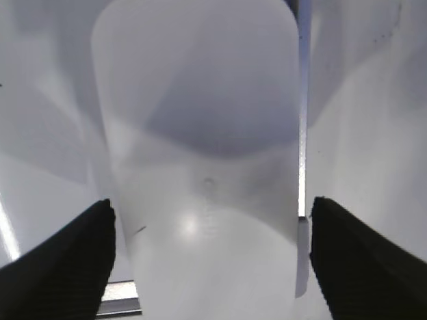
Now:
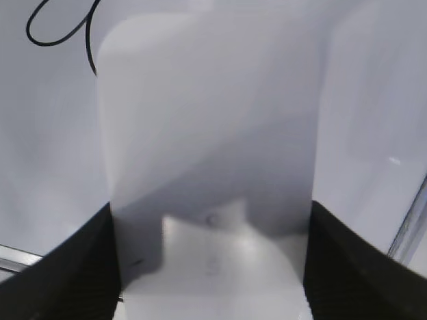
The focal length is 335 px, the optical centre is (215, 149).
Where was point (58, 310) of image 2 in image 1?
on the gripper
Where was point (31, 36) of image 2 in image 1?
out of view
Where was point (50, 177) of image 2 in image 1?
out of view
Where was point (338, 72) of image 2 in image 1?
out of view
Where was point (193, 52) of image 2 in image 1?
out of view
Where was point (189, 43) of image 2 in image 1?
out of view
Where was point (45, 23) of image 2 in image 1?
out of view
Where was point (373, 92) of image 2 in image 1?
out of view
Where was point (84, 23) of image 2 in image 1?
out of view
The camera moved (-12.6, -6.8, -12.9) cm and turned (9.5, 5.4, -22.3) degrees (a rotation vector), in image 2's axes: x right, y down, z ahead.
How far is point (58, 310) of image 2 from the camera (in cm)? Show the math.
Same point in image 1: it moves with the camera, so can't triangulate
Estimated depth ~ 6.7 cm
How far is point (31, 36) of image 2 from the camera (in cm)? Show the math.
Same point in image 1: out of view, so can't triangulate
Estimated depth ~ 21.9 cm
